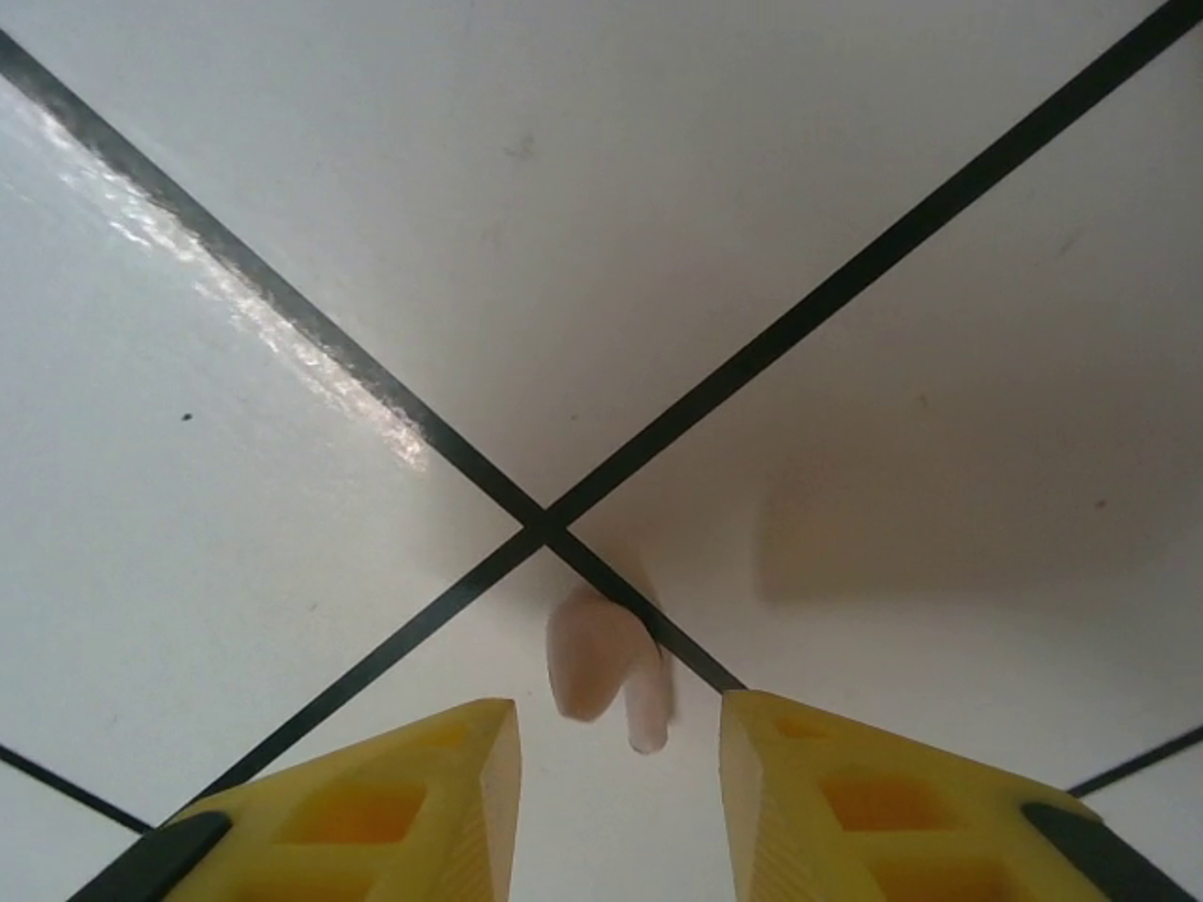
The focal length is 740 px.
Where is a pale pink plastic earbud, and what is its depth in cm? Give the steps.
Pixel: (602, 658)
Edges: (588, 721), (637, 618)
Span in pixels = √((637 − 588)² + (721 − 618)²) = 114 px
Real span ≈ 1.6 cm
Depth = focal length × real span ÷ span in pixels = 740 × 1.6 ÷ 114 = 10.4 cm
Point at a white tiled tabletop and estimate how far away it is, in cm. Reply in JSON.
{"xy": [284, 282], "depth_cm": 8.6}
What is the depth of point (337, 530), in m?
0.102
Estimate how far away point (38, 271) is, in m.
0.085
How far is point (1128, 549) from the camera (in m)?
0.102
